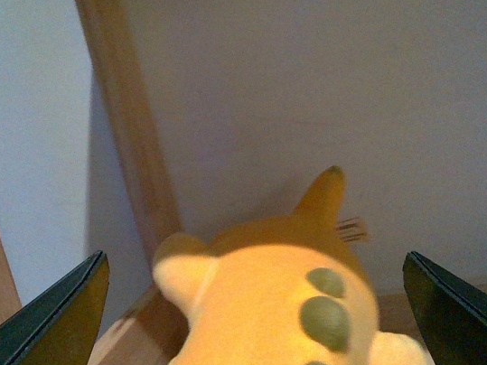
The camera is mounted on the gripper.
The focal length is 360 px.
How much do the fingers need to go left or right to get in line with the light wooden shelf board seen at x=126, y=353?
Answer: Left by 78mm.
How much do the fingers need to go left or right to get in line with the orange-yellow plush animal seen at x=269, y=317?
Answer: Right by 11mm.
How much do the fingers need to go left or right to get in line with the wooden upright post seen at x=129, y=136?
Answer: Left by 100mm.
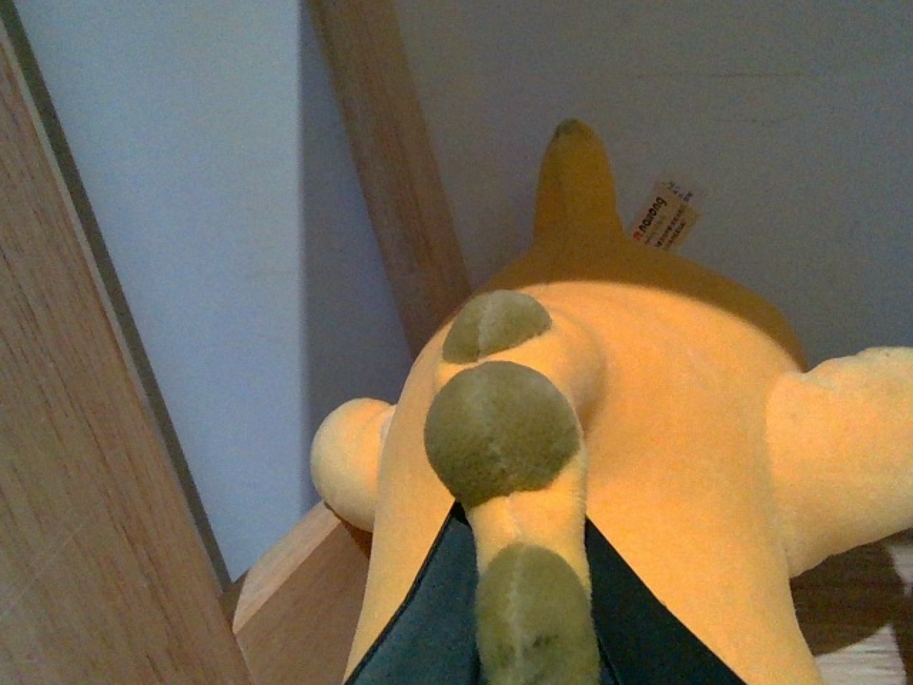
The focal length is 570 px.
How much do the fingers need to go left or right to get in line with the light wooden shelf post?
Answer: Left by 41mm.
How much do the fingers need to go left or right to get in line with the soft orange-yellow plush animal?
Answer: Right by 36mm.
